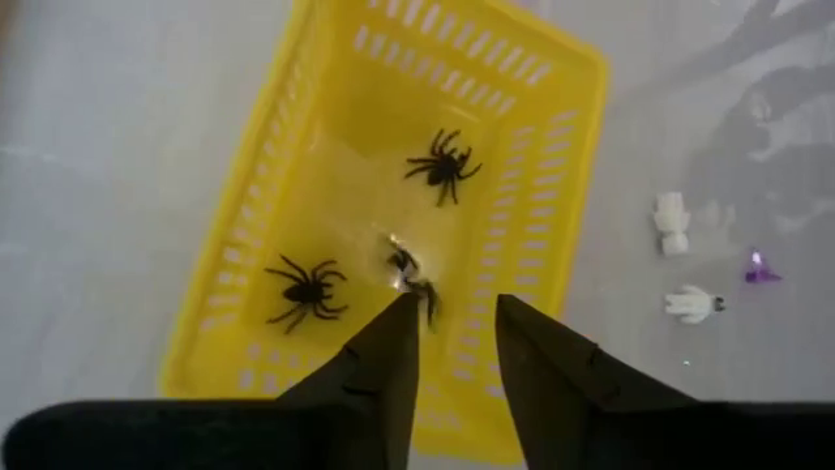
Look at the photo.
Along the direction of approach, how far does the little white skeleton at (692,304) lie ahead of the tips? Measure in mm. 108 millimeters
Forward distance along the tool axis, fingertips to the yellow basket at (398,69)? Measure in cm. 10.2 centimeters
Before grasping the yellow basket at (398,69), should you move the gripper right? No
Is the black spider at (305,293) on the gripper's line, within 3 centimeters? No
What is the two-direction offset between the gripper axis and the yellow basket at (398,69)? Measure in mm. Left by 20 millimeters, up by 62 millimeters
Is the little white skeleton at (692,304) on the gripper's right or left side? Right
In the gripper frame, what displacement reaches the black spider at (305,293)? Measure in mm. Left by 56 millimeters, down by 21 millimeters, forward by 53 millimeters
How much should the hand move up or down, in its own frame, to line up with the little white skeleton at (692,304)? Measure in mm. Down by 57 millimeters
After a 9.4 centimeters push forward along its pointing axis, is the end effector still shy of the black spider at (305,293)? No
